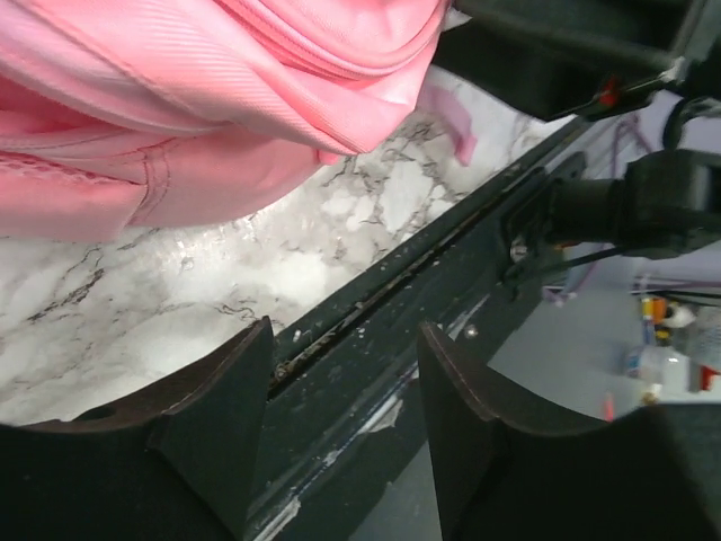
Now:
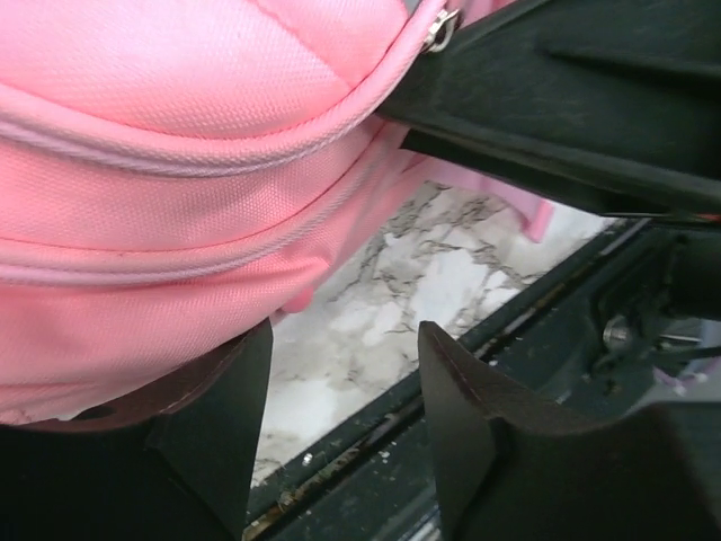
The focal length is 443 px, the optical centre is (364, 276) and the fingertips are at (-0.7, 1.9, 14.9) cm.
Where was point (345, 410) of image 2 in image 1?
[333, 285]
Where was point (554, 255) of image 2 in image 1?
[476, 179]
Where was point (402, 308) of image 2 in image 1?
[374, 202]
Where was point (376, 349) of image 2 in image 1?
[356, 235]
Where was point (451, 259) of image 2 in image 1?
[407, 168]
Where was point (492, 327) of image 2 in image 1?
[432, 239]
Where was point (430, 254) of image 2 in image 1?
[393, 160]
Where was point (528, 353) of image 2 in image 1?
[460, 258]
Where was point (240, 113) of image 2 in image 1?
out of view
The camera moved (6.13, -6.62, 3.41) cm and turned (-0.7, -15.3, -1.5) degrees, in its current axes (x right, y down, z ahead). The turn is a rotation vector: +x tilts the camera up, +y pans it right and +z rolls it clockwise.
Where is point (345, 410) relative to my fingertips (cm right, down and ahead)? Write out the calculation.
Same point in image 1: (333, 285)
Lens distortion: small
With the camera's turn undone = (333, 285) rotated by (0.7, 15.3, 1.5) degrees = (452, 280)
Disparity in y = 280 - 410 = -130 px
Pixels from centre = 280 - 276 = 4 px
Depth = (focal length · move down - pixels from centre · move ahead) / disparity = (443 · (-6.62) - 4 · 3.41) / (-130) = (-2932.66 - 13.64) / (-130) = -2946.3 / (-130) = 22.7 cm
Right of the camera = (x - centre x) · depth / focal length = (345 - 364) · 22.7 / 443 = -1.0 cm
Down from the camera = (y - centre y) · depth / focal length = (410 - 276) · 22.7 / 443 = 6.9 cm
From the fingertips = (right, down, depth) - fingertips = (-1.0, 6.9, 22.7) - (-0.7, 1.9, 14.9) = (-0.3, 5.0, 7.8) cm
Would the fingertips close on that exact spot? no
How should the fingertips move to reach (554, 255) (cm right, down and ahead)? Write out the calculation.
Same point in image 1: (476, 179)
Lens distortion: small
With the camera's turn undone = (476, 179) rotated by (0.7, 15.3, 1.5) degrees = (618, 167)
Disparity in y = 167 - 255 = -88 px
Pixels from centre = 167 - 276 = -109 px
Depth = (focal length · move down - pixels from centre · move ahead) / disparity = (443 · (-6.62) - (-109) · 3.41) / (-88) = (-2932.66 - (-371.69)) / (-88) = -2560.97 / (-88) = 29.1 cm
Right of the camera = (x - centre x) · depth / focal length = (554 - 364) · 29.1 / 443 = 12.5 cm
Down from the camera = (y - centre y) · depth / focal length = (255 - 276) · 29.1 / 443 = -1.4 cm
From the fingertips = (right, down, depth) - fingertips = (12.5, -1.4, 29.1) - (-0.7, 1.9, 14.9) = (13.2, -3.3, 14.2) cm
Would the fingertips close on that exact spot? no
